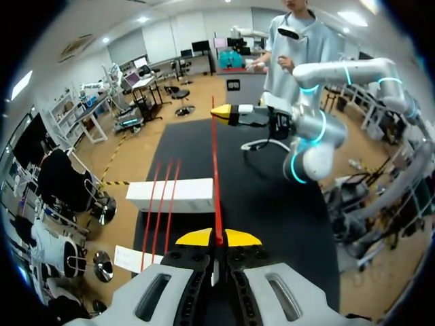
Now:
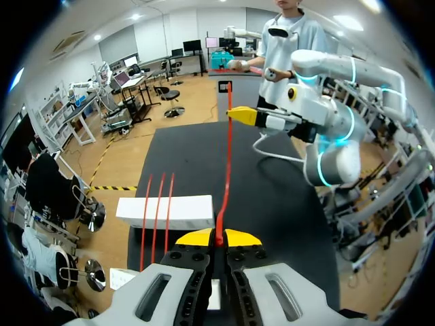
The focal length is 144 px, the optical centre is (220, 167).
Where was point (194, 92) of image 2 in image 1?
[203, 91]
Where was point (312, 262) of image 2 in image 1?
[312, 251]
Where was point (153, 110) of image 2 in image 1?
[164, 109]
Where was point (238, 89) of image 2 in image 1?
[246, 87]
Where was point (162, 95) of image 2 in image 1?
[173, 94]
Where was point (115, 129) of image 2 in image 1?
[127, 127]
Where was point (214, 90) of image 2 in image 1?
[223, 89]
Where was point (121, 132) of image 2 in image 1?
[132, 130]
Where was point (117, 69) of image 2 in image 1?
[127, 70]
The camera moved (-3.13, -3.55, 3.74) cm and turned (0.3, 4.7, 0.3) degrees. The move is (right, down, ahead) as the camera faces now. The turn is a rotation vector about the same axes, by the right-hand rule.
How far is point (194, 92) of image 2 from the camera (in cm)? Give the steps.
In image 1: (203, 91)
Lens distortion: too large to triangulate
Depth by eye ≈ 283.5 cm
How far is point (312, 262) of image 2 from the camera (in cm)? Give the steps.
In image 1: (312, 251)
Lens distortion: too large to triangulate
Depth by eye ≈ 30.8 cm
